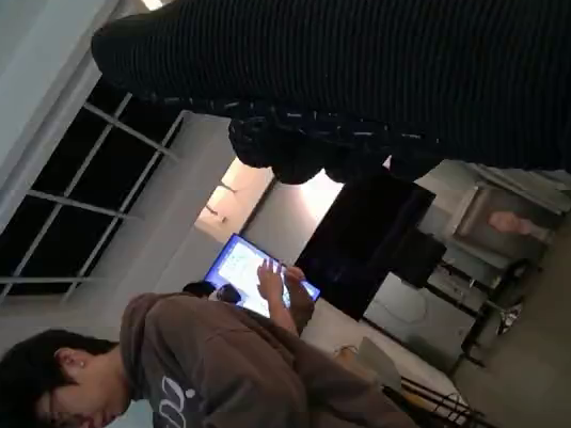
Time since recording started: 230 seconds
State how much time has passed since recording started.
230 seconds have passed since recording started.

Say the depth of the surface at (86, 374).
Roughly 772 millimetres.

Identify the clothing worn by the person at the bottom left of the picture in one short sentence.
It is a hoodie with pale lettering on it.

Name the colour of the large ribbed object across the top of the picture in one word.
Black

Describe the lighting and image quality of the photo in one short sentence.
The photo is dim and slightly soft, with a few bright patches of light.

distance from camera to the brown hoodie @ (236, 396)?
Its depth is about 573 millimetres.

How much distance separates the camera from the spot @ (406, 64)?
It's 66 millimetres away.

